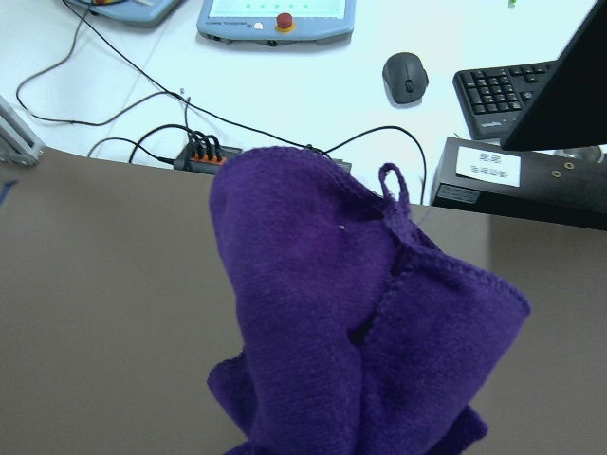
[request] Ranking point column 527, row 291 and point column 119, row 130 by distance from the camera, which comes out farther?
[reply] point column 119, row 130
[request] Ranking point column 500, row 174 and point column 137, row 35 by distance from the camera, which comes out farther?
[reply] point column 137, row 35
[request] Ranking point column 185, row 383 and point column 295, row 94 by distance from the camera, which comes out farther?
[reply] point column 295, row 94
[request] What's the depth of point column 415, row 135 in this frame (centimeters)?
[reply] around 68.1 centimeters
[request] Between point column 137, row 35 and point column 185, row 383, how far is it (centimeters)?
[reply] around 72.0 centimeters
